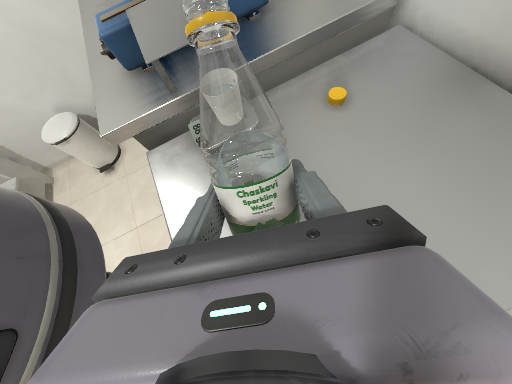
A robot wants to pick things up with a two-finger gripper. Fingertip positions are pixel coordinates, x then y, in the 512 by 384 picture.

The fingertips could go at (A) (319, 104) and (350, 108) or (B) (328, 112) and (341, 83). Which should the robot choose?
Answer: B

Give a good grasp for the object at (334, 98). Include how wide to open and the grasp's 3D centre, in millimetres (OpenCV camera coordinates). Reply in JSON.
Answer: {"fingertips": [[321, 96], [352, 100]], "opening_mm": 53, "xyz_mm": [144, -168, 342]}

